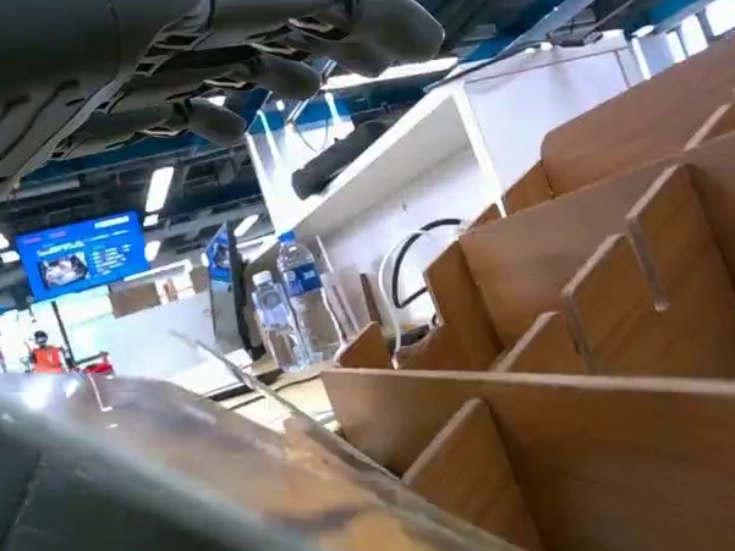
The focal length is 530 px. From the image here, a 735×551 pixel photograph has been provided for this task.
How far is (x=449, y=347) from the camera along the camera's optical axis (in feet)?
0.723

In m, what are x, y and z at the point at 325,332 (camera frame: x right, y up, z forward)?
(-0.070, -0.095, 0.869)

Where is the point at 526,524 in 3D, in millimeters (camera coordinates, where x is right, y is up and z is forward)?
(34, -53, 114)

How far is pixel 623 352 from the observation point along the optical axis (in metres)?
0.121

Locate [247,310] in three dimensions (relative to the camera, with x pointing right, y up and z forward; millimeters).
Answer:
(-293, -86, 1261)

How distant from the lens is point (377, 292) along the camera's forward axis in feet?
3.547

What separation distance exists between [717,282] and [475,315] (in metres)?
0.100

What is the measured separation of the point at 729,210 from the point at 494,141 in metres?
0.339

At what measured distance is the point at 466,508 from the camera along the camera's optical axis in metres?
0.107

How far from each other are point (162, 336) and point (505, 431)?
5.129 ft

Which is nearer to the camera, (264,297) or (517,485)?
(517,485)

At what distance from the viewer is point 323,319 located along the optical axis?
2.855 feet

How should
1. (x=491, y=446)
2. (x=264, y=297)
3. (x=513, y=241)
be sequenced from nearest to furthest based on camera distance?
(x=491, y=446)
(x=513, y=241)
(x=264, y=297)

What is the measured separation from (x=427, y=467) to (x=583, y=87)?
483 mm

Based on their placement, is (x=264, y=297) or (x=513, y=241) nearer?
(x=513, y=241)

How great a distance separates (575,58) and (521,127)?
0.094 meters

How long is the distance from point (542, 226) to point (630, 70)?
419 millimetres

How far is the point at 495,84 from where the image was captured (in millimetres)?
465

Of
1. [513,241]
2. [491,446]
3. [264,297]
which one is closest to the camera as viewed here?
[491,446]

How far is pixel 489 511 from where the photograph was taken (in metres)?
0.110

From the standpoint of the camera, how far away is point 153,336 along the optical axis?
1.516m

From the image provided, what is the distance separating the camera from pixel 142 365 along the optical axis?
58.50 inches
